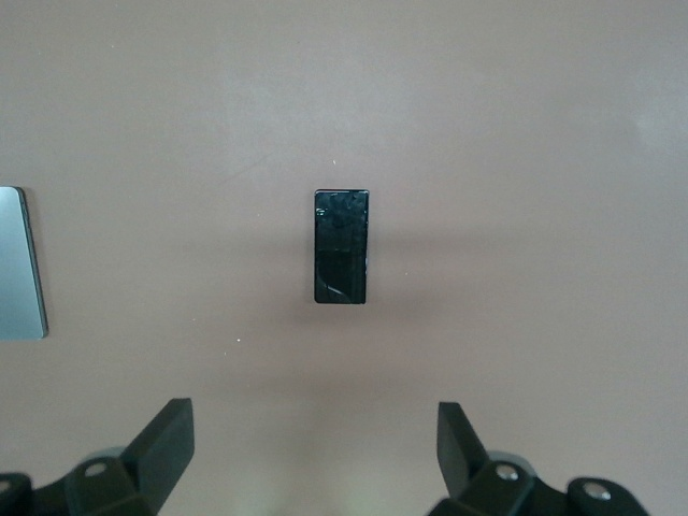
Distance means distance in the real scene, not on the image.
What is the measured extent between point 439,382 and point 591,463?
11.43 inches

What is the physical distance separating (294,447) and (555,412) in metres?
0.40

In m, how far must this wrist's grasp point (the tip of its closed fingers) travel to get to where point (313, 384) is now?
0.47

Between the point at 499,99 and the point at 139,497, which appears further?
the point at 499,99

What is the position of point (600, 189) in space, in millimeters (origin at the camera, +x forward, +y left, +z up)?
(566, -348, 96)

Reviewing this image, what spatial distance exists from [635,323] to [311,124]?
54.8cm

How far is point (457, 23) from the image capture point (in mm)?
518

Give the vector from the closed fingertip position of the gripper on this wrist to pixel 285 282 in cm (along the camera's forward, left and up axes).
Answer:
(41.7, 7.5, 2.8)

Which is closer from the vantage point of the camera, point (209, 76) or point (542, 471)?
point (209, 76)

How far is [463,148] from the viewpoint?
21.68 inches

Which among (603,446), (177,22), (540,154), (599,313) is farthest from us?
(603,446)

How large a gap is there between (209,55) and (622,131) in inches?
21.63

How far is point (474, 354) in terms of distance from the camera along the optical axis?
23.98 inches

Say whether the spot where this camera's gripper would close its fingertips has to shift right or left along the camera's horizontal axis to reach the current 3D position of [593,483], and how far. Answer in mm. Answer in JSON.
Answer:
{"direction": "right", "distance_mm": 69}

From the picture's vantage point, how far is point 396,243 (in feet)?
1.89

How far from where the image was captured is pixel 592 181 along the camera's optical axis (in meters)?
0.56

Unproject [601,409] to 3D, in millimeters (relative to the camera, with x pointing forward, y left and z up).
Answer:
(634, -392, -230)

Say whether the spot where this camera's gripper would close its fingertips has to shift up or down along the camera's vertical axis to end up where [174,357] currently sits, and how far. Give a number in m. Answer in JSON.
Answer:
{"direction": "down", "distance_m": 0.081}

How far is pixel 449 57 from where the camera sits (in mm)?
526

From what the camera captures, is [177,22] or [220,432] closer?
[177,22]

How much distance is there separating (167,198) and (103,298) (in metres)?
0.17

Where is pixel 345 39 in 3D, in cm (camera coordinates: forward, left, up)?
(51.9, 0.1, 27.6)

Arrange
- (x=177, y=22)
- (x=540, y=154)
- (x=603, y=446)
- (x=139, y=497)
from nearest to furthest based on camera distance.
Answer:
(x=139, y=497), (x=177, y=22), (x=540, y=154), (x=603, y=446)

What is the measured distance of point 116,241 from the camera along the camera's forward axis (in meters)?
0.56

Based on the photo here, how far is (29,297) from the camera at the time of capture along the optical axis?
0.57 metres

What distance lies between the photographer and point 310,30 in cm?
51.5

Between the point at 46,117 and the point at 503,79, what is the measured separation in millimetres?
588
